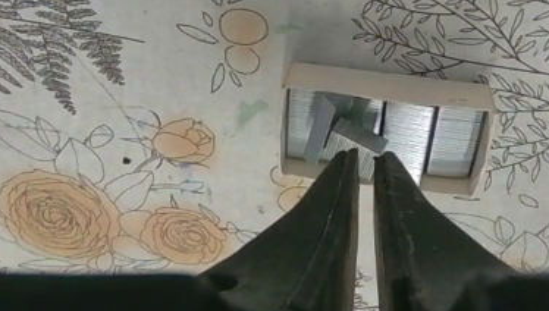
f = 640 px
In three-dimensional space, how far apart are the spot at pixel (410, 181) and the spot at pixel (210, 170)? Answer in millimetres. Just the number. 91
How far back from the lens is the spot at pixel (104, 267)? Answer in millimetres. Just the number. 234
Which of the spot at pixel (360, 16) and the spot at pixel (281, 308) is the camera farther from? spot at pixel (360, 16)
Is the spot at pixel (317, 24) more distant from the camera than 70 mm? Yep
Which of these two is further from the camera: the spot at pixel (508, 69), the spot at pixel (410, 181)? spot at pixel (508, 69)
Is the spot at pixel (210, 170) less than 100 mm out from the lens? Nope
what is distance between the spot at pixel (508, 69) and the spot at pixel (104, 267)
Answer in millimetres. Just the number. 152
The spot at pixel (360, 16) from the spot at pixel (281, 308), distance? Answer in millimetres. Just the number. 110
